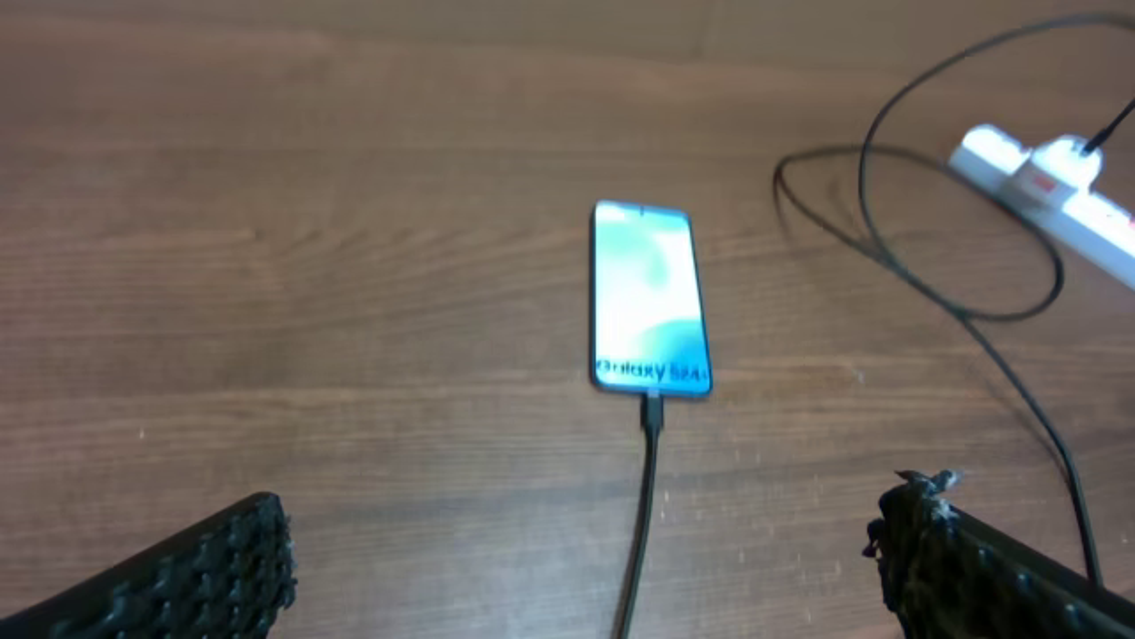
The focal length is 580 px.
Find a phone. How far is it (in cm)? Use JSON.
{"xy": [648, 322], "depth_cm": 37.6}
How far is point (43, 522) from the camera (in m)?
0.259
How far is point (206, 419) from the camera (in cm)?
29.8
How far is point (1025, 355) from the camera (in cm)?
42.7
